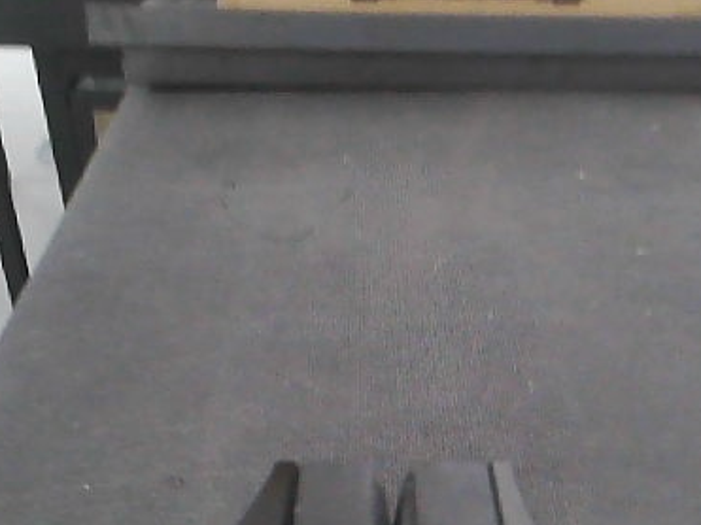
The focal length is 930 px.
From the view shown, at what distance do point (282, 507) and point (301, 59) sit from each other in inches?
32.49

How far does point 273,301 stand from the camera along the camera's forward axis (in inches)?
24.36

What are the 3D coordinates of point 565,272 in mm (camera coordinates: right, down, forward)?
(151, 8, 643)

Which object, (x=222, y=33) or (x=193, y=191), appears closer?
(x=193, y=191)

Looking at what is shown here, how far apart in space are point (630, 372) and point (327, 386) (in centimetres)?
18.2

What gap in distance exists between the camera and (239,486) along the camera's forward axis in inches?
19.03

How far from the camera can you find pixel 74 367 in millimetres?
569

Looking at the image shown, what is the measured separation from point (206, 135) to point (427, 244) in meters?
0.264

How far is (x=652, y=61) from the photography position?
899 millimetres

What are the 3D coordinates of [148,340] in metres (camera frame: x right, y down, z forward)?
(-0.127, 0.050, 0.587)

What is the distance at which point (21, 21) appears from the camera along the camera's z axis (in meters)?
1.288

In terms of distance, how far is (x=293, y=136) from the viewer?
0.826m

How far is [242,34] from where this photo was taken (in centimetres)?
87.3

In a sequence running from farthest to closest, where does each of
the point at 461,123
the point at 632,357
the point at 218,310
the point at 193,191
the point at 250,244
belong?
the point at 461,123 > the point at 193,191 > the point at 250,244 > the point at 218,310 > the point at 632,357

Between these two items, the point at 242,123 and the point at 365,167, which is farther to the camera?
the point at 242,123

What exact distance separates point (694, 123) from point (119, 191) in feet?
1.694

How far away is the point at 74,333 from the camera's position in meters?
0.598

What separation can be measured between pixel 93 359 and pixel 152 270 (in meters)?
0.097

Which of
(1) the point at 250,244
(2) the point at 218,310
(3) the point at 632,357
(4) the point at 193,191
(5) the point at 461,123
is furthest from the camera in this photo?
(5) the point at 461,123

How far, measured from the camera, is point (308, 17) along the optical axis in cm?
86.5

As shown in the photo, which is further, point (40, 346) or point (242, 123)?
point (242, 123)

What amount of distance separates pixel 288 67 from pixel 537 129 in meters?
0.247

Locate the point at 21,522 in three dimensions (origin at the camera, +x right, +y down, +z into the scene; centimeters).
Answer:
(-16.5, 13.1, 47.1)
